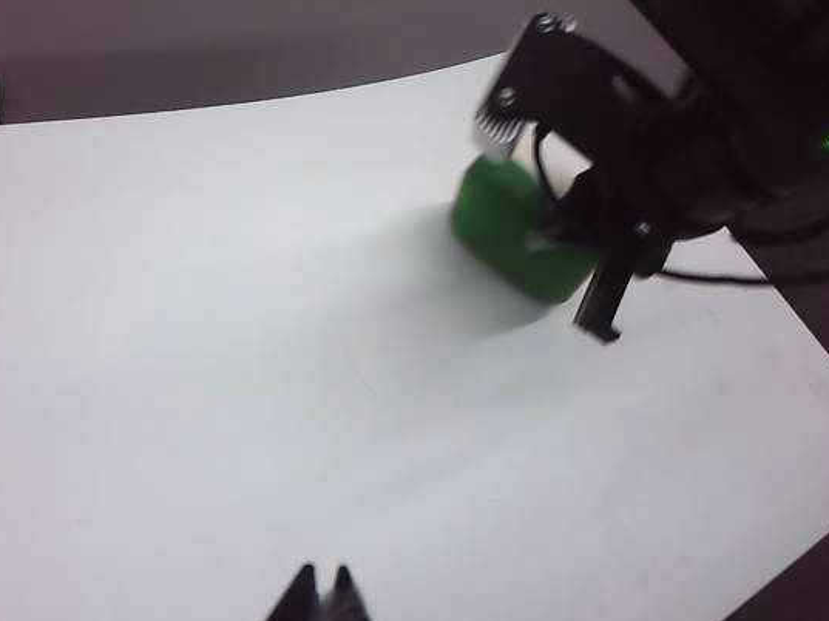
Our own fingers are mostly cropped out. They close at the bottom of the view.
Distance, please: fingertips to the mahjong at (508, 223).
approximately 36.1 cm
